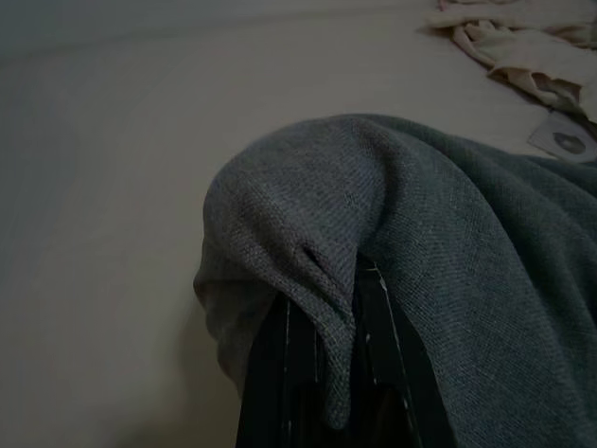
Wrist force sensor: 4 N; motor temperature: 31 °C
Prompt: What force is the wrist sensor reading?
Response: The wrist force sensor reads 4 N.

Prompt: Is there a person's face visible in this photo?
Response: No, there is no face in view.

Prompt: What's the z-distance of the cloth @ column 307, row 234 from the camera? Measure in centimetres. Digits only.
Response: 8.1

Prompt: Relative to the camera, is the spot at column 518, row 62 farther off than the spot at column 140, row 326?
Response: yes

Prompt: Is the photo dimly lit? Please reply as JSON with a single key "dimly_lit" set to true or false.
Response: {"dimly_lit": true}

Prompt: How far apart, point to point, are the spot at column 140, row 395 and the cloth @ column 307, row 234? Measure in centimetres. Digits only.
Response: 30.4

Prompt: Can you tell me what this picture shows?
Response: A dim close-up shows a dark gripper at a bunched grey-green cloth on a pale surface, with some lighter beige fabric in the top right corner.

